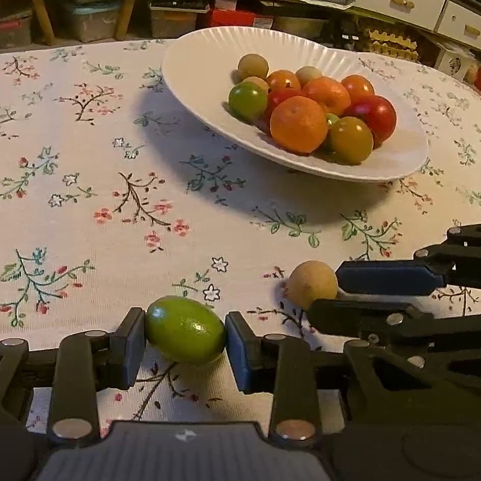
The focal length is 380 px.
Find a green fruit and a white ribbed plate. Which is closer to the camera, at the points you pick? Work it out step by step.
Green fruit: pixel (180, 327), depth ≈ 14.4 cm
White ribbed plate: pixel (200, 64), depth ≈ 27.5 cm
Depths: 14.4 < 27.5
Closer to the camera: green fruit
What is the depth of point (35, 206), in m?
0.210
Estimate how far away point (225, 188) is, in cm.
23.7
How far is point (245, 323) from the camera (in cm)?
13.6
